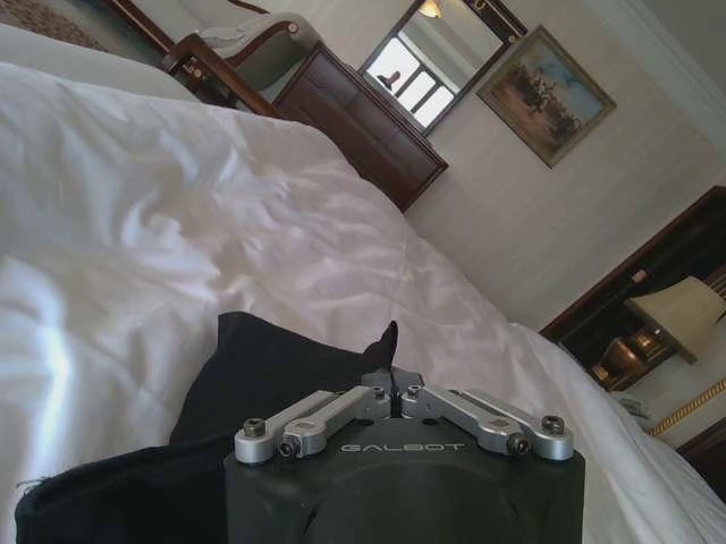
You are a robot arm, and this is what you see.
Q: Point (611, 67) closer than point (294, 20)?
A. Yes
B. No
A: B
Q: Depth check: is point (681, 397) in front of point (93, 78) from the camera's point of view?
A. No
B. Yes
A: A
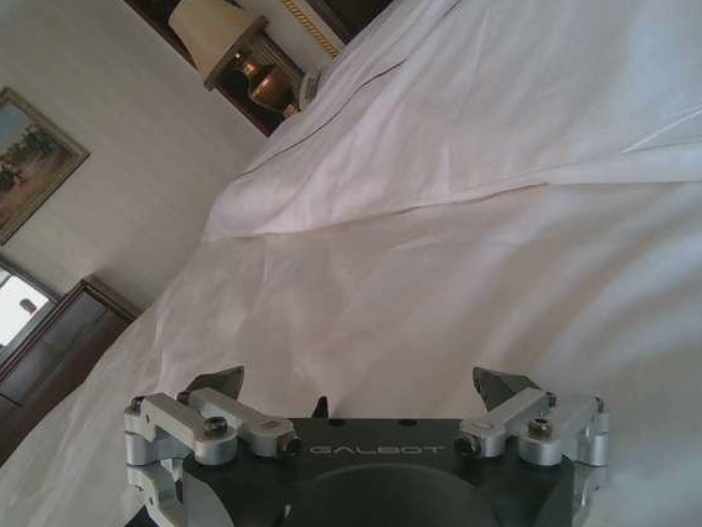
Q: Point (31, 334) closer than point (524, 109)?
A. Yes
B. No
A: B
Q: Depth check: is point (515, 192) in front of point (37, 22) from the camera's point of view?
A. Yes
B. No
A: A
